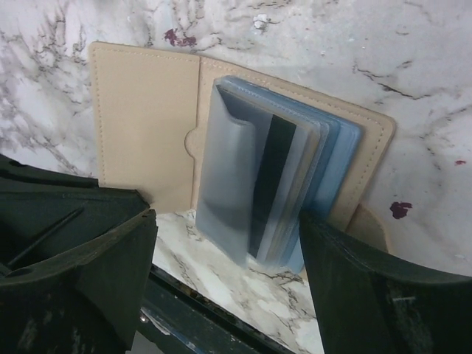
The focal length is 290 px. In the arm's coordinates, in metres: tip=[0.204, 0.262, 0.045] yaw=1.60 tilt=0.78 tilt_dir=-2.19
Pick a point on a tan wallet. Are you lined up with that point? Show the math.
Tan wallet: pixel (151, 94)
Spot straight below the gripper: (230, 214)
Gap right in the image ≈ -0.055 m
Gap up in the image ≈ 0.058 m
Image right, in the arm's axes = (cos(yaw), sin(yaw)) = (cos(1.60), sin(1.60)) = (-0.029, 1.000)
Image up, in the arm's axes = (-sin(yaw), cos(yaw)) = (-1.000, -0.029)
Move = gap right * image right + gap up * image up = -0.055 * (-0.029, 1.000) + 0.058 * (-1.000, -0.029) = (-0.056, -0.057) m
New position = tip + move = (0.204, 0.262) + (-0.056, -0.057) = (0.148, 0.205) m
Distance to move = sqrt((-0.056)^2 + (-0.057)^2) = 0.080 m
Lined up (within 0.02 m)? 0.080 >= 0.02, so no
